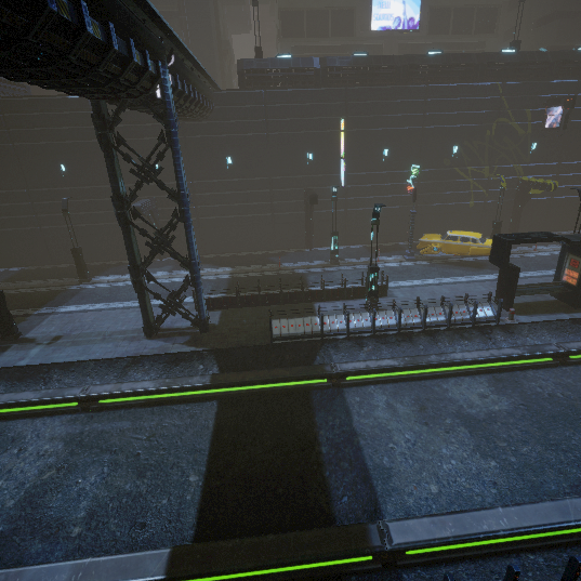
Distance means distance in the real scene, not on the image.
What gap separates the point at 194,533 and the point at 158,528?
1.03 m

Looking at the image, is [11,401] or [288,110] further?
[288,110]

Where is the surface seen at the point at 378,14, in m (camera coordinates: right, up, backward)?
(9.24, 28.91, -35.19)

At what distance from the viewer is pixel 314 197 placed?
24.1 meters

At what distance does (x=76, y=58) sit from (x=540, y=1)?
4847cm

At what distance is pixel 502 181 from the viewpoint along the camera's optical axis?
77.5 feet

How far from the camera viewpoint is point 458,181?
91.2ft

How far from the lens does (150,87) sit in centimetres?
1193

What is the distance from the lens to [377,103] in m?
25.2

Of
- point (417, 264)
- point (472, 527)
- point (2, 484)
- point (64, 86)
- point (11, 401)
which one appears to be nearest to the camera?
point (472, 527)

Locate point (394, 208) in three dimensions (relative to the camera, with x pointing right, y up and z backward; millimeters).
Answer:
(8697, 6860, -28356)

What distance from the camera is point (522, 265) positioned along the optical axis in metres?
23.0

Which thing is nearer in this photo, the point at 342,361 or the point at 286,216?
the point at 342,361

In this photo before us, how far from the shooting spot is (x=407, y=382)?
14461 mm

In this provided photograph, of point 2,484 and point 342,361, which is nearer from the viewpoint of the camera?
point 2,484

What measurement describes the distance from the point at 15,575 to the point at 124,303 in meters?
14.2

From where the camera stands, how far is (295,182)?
27039 mm

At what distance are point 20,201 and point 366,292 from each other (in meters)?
26.4

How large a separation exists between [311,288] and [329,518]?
44.0ft

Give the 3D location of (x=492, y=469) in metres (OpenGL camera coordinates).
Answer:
(6.22, -5.46, -10.56)

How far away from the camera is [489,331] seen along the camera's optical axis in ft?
53.0

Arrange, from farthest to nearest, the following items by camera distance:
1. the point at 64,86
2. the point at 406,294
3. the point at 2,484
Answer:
the point at 406,294
the point at 2,484
the point at 64,86

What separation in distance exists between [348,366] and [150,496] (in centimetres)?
821
